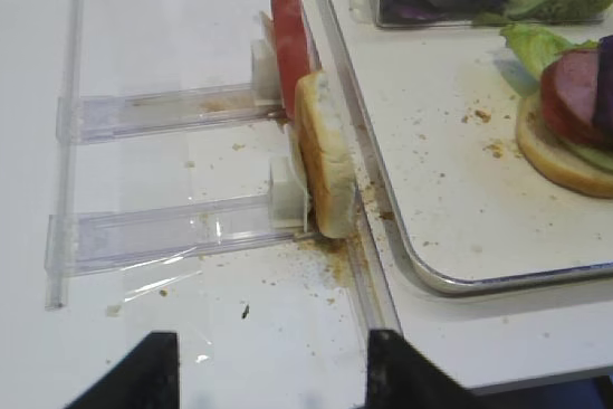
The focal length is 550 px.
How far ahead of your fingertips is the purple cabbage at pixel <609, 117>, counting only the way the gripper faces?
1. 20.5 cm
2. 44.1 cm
1. 20.5 cm

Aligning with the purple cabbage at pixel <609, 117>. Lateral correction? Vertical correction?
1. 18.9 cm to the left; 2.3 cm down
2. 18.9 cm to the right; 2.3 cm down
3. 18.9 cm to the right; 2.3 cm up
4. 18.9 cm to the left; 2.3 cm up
3. 18.9 cm to the right; 2.3 cm up

